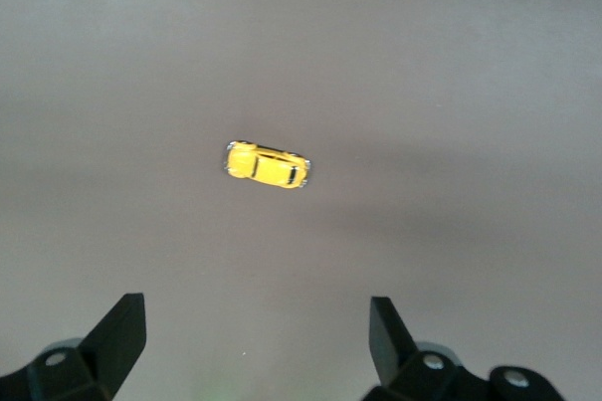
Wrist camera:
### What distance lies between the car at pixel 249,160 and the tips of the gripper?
approx 0.35m

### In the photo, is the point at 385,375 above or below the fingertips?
below

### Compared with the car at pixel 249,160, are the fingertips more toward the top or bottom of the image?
bottom

